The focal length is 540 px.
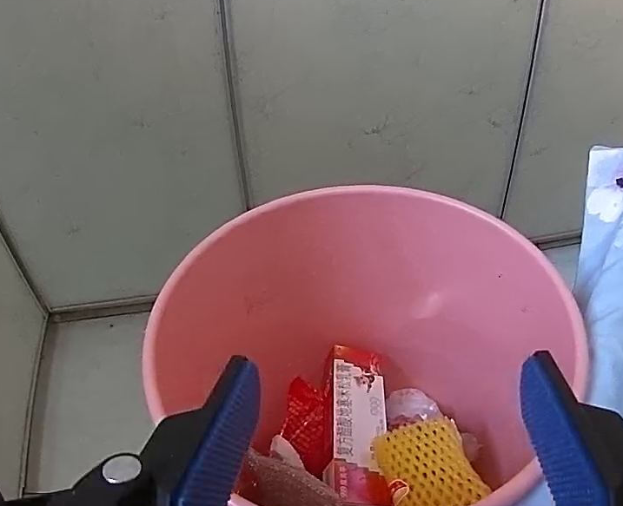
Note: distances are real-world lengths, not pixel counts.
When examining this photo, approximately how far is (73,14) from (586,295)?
0.578 metres

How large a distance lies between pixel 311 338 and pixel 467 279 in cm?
13.0

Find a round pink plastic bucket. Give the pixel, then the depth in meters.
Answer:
(362, 266), 0.369 meters

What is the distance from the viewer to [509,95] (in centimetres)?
67.8

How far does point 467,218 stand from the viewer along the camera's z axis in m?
0.316

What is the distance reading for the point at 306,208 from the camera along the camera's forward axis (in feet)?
1.108

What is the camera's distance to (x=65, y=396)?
0.763m

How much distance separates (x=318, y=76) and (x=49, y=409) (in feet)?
2.084

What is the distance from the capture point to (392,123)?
0.689 meters

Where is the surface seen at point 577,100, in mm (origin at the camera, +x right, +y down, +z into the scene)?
(385, -225, 692)

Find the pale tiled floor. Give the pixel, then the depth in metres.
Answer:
[110, 411], 0.746 metres

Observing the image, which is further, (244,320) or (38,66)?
(38,66)

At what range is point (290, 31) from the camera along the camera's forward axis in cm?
58.2

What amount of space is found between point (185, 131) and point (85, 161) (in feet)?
0.475

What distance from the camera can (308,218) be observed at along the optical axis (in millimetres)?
342

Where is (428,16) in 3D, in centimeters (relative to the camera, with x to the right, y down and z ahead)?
(13.4, -28.4, 58.7)

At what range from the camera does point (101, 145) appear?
0.646 metres

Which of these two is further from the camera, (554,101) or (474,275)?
(554,101)

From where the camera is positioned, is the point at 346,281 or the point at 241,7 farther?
the point at 241,7
